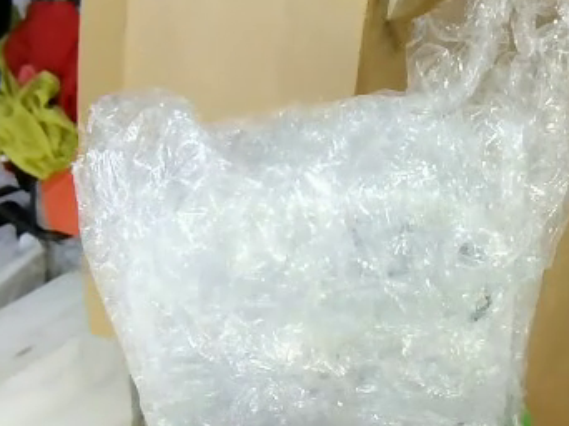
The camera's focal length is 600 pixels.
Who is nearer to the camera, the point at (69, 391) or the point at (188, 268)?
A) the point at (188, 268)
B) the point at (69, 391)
A
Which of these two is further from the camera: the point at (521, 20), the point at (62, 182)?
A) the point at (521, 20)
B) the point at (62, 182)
B
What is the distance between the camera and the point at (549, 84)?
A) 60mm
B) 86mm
B
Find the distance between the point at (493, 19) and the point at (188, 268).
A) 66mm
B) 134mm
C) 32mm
A
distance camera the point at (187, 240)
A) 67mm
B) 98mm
B
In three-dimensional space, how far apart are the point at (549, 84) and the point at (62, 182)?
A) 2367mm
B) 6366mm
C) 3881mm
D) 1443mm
D
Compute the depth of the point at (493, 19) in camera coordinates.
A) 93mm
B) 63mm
A
